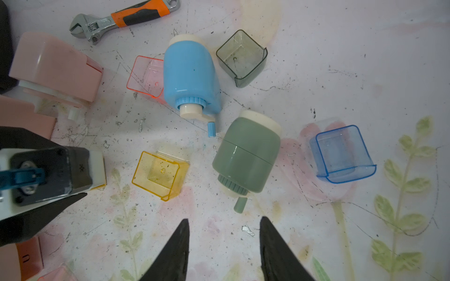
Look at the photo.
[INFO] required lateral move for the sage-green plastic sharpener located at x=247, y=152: right
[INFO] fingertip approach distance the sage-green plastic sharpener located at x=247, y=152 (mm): 59
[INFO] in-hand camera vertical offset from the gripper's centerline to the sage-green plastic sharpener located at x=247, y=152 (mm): 13 up
